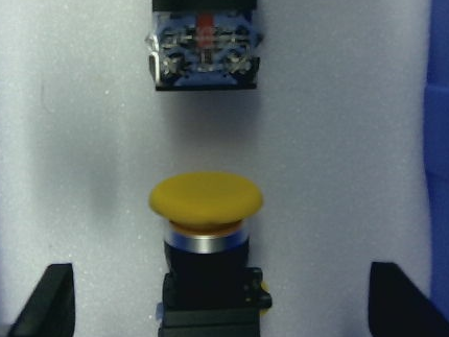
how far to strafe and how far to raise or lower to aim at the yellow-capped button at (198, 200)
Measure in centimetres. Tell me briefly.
Go 0.9 cm left and 2.3 cm up.

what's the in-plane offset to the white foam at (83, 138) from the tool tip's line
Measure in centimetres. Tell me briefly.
5.3 cm left and 4.0 cm up to line up with the white foam at (83, 138).

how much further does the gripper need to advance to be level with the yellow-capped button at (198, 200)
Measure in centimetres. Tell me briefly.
Roughly 0.5 cm ahead of the tips.

